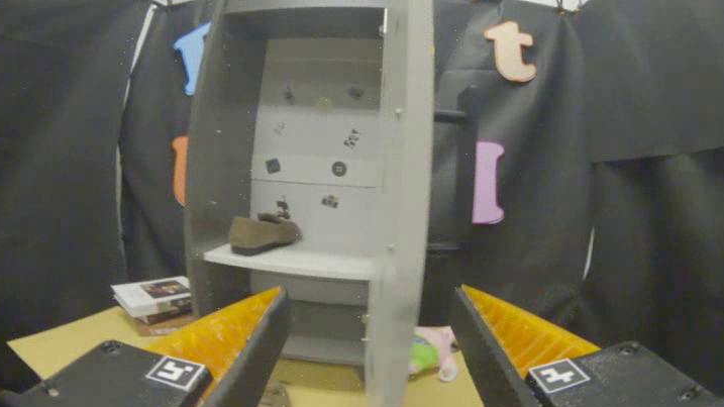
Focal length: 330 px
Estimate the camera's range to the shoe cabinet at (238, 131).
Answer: About 72.5 centimetres
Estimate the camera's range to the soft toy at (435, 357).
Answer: About 66.7 centimetres
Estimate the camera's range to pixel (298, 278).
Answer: About 85.9 centimetres
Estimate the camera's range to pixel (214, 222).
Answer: About 64.9 centimetres
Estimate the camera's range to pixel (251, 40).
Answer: About 69.6 centimetres
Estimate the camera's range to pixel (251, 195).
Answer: About 84.1 centimetres
